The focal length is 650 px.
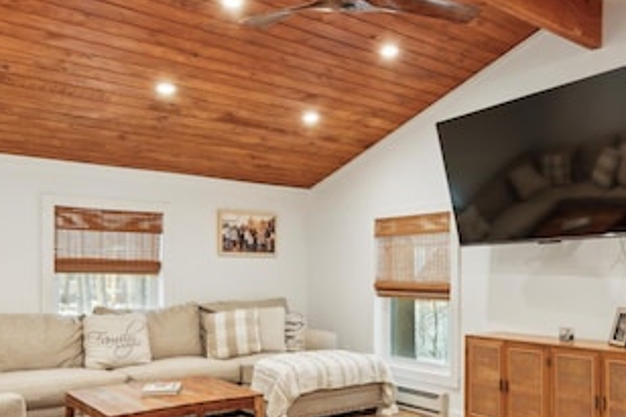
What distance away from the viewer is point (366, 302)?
6.26 m

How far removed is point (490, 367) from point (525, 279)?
0.74m

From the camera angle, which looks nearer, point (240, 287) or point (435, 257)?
point (435, 257)

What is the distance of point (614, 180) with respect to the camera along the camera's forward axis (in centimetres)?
365

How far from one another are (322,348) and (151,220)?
199 centimetres

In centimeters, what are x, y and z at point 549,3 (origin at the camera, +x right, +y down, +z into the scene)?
(142, -122, 381)

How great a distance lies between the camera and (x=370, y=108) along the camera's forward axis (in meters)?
5.56

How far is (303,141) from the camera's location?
6035 millimetres

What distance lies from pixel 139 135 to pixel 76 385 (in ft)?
6.67

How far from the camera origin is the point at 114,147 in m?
5.75

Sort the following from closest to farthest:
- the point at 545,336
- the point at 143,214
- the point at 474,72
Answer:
1. the point at 545,336
2. the point at 474,72
3. the point at 143,214

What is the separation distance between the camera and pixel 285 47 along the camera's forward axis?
4.50m

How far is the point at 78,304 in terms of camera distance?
19.7 feet

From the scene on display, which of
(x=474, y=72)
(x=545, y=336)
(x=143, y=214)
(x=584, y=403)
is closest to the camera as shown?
(x=584, y=403)

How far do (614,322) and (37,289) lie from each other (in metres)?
4.58

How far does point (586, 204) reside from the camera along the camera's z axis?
3.84 metres

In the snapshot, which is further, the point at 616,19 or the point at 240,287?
the point at 240,287

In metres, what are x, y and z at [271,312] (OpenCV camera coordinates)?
(-0.37, 0.99, 6.19)

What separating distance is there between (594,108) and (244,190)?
393cm

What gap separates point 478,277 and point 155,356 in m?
2.84

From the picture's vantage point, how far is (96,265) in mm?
5993

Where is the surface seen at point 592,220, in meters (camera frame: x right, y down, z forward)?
(1.73, 0.07, 3.83)

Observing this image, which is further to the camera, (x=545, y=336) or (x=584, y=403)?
(x=545, y=336)
